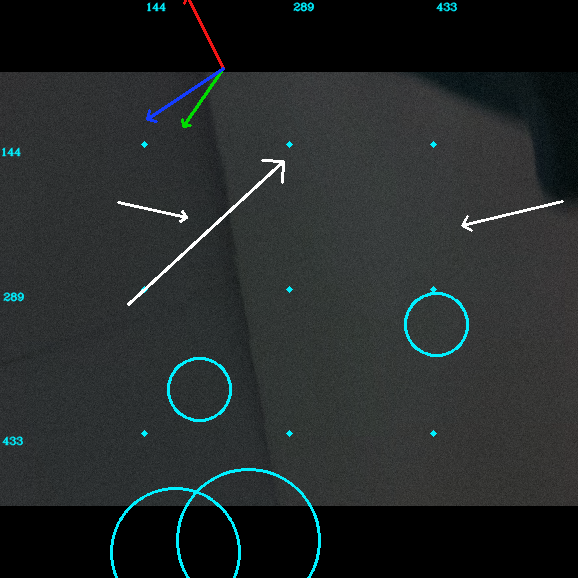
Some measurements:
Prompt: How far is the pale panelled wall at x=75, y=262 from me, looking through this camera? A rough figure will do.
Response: Its depth is about 948 mm.

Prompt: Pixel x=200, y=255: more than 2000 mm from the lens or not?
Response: no

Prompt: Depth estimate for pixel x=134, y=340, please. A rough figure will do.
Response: 1012 mm or so.

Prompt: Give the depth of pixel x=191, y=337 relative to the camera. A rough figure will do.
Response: That's 1036 mm.

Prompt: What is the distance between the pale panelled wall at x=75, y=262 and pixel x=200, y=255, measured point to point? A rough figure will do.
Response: 147 mm

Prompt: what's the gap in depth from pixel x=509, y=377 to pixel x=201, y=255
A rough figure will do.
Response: I'd say 597 mm.

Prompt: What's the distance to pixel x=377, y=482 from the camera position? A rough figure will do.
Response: I'd estimate 676 mm.

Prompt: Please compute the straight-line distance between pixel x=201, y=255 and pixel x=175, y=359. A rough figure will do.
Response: Estimated: 144 mm.

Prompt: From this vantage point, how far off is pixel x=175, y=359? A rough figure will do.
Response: Around 1040 mm.

